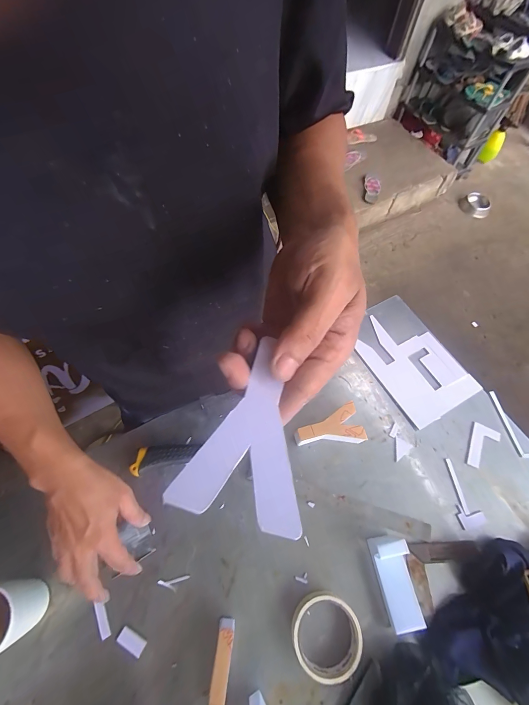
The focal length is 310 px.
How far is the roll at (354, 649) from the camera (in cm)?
41.9
